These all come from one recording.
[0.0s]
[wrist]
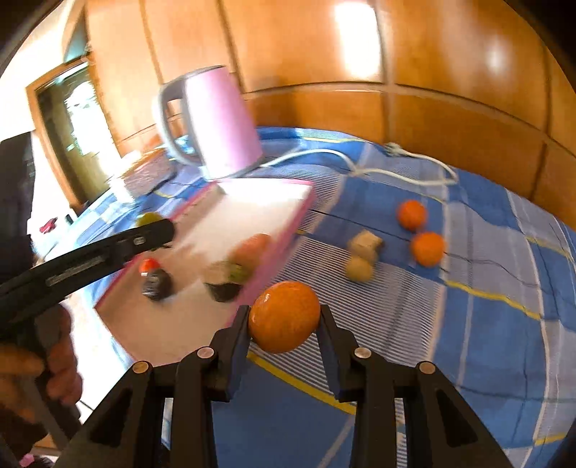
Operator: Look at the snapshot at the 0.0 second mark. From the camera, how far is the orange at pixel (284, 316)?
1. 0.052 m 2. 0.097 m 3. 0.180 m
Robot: 2
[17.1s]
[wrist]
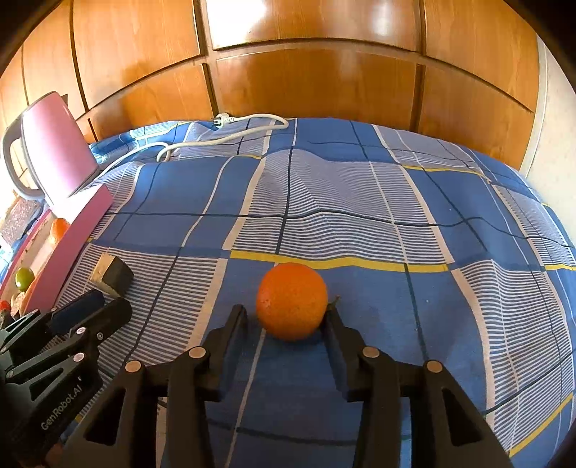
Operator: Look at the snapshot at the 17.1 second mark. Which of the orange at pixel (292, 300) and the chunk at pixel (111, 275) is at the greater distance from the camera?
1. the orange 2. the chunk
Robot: 2
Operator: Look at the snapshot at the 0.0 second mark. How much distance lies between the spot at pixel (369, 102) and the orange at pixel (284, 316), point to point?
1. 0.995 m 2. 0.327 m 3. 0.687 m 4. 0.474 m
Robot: 4
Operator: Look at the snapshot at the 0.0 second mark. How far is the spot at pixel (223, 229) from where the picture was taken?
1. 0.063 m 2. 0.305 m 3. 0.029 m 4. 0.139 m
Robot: 2
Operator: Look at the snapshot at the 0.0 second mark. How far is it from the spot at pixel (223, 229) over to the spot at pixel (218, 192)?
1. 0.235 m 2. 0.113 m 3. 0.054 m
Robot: 2
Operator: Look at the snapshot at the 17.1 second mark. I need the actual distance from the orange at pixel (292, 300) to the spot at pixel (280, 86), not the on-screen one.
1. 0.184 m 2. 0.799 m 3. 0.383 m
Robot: 3
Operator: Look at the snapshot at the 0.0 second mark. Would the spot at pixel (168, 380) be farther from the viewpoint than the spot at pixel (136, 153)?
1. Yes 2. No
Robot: 2
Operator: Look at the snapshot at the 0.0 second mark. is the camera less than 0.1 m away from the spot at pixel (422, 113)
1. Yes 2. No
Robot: 2
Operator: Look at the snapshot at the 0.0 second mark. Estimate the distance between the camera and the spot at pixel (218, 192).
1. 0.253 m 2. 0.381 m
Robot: 2
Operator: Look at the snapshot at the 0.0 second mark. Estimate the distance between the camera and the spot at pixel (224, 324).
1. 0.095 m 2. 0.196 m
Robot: 2
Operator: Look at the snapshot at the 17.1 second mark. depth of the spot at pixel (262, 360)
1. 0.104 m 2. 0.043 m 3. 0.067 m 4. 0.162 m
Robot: 1
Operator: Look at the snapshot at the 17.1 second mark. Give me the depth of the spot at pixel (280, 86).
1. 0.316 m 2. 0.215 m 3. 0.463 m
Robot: 1
